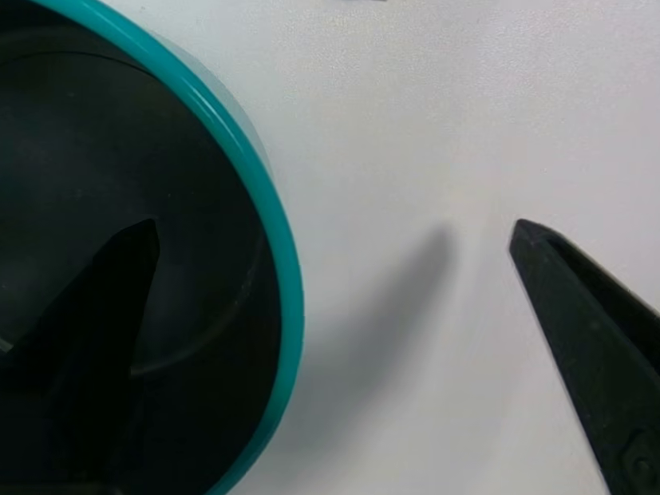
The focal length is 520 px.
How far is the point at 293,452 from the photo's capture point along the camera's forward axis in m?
0.180

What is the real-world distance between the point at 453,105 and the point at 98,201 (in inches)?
4.11

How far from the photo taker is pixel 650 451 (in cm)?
8.0

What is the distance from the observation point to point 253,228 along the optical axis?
5.90 inches

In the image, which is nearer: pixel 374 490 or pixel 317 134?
pixel 317 134

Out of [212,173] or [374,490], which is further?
[374,490]

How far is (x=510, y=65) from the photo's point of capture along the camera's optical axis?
0.142m

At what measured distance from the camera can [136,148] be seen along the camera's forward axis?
0.461 feet

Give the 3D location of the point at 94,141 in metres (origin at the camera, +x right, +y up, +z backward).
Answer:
(-0.066, 0.030, -0.139)

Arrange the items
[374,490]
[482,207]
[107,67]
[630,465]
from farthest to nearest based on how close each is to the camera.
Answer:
1. [374,490]
2. [482,207]
3. [107,67]
4. [630,465]

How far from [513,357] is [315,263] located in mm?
74

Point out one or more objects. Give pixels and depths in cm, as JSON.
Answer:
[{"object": "saucepan", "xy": [234, 143], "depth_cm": 8.6}]

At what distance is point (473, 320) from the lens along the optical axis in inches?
6.59

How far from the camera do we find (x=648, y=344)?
0.293 ft

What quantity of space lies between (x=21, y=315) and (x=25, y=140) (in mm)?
55

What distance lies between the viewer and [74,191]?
0.470 ft

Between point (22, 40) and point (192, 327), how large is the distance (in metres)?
0.092

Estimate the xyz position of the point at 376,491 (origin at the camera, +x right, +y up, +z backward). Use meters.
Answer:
(0.017, -0.089, -0.188)
